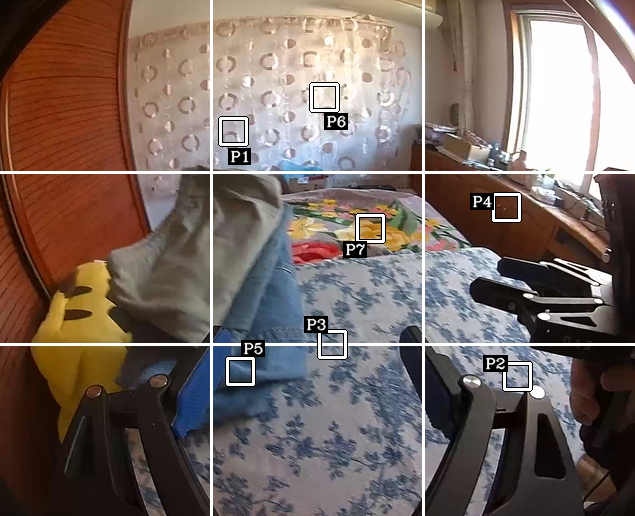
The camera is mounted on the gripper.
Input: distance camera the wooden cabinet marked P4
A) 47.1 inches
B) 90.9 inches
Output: A
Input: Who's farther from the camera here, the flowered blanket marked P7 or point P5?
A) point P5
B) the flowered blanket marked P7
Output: B
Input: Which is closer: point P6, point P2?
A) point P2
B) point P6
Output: A
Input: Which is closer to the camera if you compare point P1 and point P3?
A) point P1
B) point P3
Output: B
